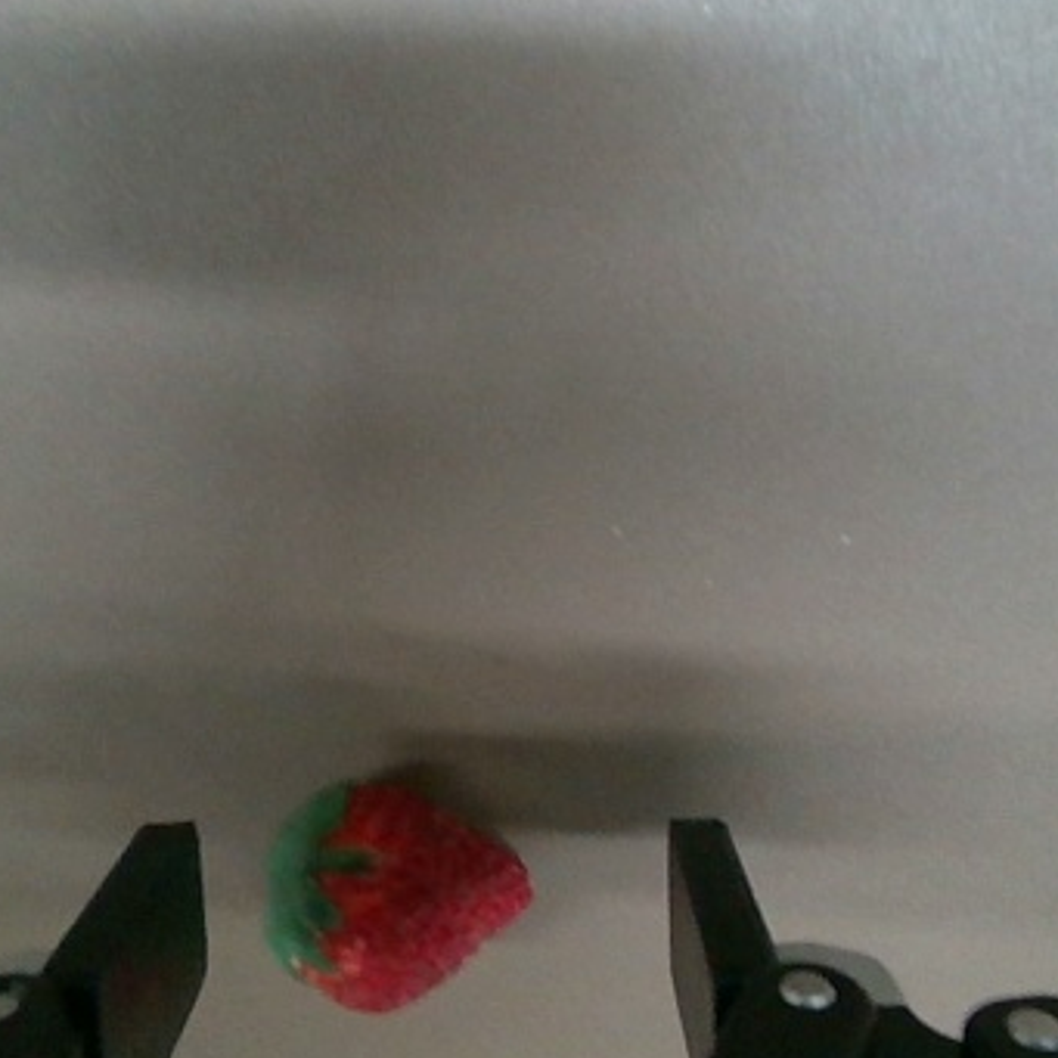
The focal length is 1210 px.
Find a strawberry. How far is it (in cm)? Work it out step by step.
Pixel: (392, 888)
Opposite edges: (296, 975), (454, 817)
Span in the image = √((454 - 296)² + (975 - 817)²) = 223 px
Actual span ≈ 3.1 cm
Distance = focal length × actual span / span in the image = 1210 × 3.1 / 223 = 16.8 cm
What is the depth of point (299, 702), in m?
0.180
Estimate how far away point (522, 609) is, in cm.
17.3
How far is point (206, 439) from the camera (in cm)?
16.8
